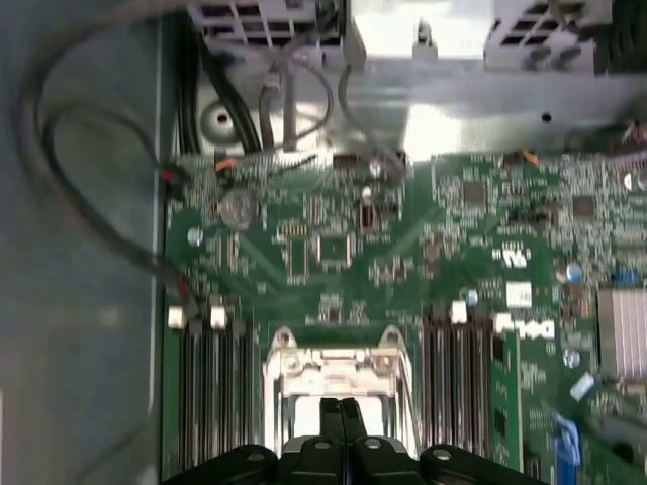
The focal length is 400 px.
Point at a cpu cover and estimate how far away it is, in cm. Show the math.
Pixel: (339, 369)
Edge pixels: (263, 392), (413, 391)
Apparent size = √((413 - 263)² + (392 - 391)²) = 150 px
Real size ≈ 7.6 cm
Depth = focal length × real size / apparent size = 400 × 7.6 / 150 = 20.3 cm
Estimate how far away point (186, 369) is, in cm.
20.2
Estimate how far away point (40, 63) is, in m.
0.116
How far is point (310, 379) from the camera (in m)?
0.198
